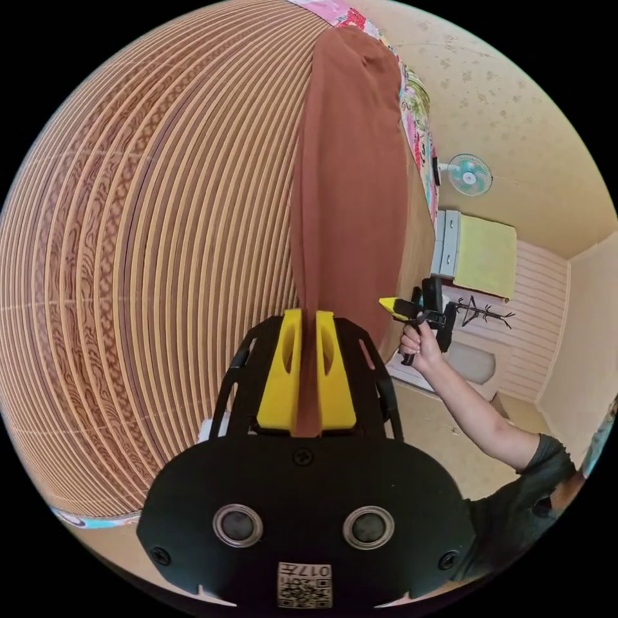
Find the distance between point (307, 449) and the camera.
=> ~4.8 centimeters
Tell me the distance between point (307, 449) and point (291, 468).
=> ~0.8 centimeters
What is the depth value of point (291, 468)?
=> ~4.2 centimeters
